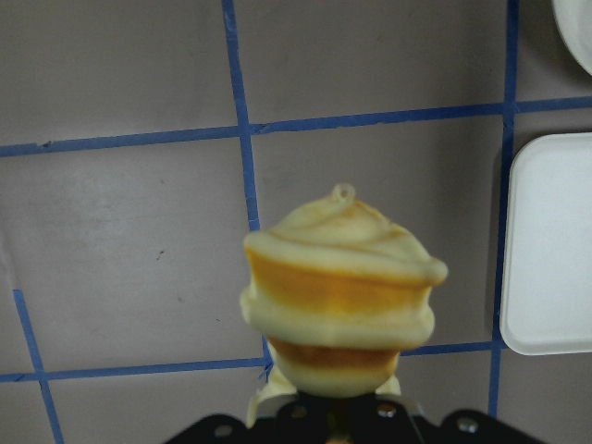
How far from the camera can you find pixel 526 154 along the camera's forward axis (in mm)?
392

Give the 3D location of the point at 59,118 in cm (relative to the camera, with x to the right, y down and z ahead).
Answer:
(-21.5, -9.3, 38.7)

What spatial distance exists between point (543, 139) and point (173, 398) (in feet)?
1.49

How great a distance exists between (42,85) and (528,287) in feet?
1.63

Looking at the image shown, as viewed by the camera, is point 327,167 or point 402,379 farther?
point 402,379

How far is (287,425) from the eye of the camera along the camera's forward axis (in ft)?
0.35

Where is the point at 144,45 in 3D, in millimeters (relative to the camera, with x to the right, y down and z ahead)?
(-132, -152, 370)

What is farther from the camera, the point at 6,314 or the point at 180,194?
the point at 6,314

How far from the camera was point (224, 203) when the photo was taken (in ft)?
1.34

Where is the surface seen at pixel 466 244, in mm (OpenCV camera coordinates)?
(164, 22, 419)

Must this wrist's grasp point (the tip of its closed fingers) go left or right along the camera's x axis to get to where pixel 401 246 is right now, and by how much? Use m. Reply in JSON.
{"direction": "right", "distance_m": 0.019}

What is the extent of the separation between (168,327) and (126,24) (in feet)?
0.95

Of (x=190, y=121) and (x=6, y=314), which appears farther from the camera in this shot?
(x=6, y=314)

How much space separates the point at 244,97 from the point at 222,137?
0.134 ft

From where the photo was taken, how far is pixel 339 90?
0.38 metres

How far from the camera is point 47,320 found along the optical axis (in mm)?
442

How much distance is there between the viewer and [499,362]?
17.91 inches

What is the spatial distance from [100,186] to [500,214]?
38.0 cm

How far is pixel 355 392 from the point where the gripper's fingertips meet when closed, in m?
0.03

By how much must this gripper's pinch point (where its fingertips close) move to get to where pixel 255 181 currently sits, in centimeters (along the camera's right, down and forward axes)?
(-5.1, -9.5, 24.3)

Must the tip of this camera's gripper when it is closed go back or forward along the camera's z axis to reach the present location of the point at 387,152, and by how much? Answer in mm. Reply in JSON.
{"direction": "forward", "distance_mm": 235}

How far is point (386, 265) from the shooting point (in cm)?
12.1

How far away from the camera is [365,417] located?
11.2cm

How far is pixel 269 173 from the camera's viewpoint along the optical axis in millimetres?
400

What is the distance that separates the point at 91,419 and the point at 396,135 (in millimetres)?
445
